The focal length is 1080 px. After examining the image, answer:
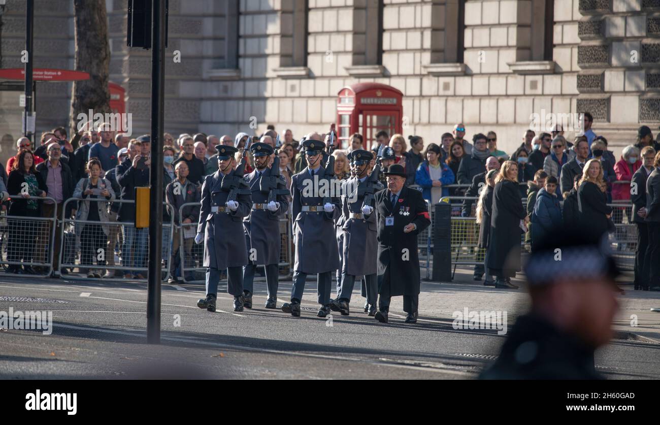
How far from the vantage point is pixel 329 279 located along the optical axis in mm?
12500

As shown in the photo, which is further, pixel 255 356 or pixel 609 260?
pixel 255 356

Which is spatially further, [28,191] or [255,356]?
[28,191]

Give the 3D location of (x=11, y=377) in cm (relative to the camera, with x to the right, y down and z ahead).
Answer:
(-228, 118, 771)

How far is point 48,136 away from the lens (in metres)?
20.4

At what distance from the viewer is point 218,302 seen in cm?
1376

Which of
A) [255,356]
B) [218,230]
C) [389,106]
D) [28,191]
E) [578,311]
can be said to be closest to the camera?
[578,311]

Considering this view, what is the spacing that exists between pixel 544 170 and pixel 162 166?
9672 mm

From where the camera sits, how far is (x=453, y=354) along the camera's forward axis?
383 inches

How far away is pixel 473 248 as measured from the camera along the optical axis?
53.4ft

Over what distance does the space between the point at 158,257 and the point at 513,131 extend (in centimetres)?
1642

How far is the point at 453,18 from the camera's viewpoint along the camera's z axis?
86.2ft

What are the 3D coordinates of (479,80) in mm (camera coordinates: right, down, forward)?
(3508, -3097, 25281)

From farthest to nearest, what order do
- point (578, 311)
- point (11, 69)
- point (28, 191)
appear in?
point (11, 69)
point (28, 191)
point (578, 311)

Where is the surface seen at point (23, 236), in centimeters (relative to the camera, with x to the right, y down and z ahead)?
(-452, 36, 1586)

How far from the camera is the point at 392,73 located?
27375 mm

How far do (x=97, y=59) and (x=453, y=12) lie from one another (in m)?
8.87

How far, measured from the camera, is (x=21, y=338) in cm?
984

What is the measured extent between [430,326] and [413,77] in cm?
1574

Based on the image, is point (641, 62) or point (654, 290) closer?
point (654, 290)

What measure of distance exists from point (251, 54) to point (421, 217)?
20.0 meters

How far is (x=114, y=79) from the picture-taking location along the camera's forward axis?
32812 millimetres
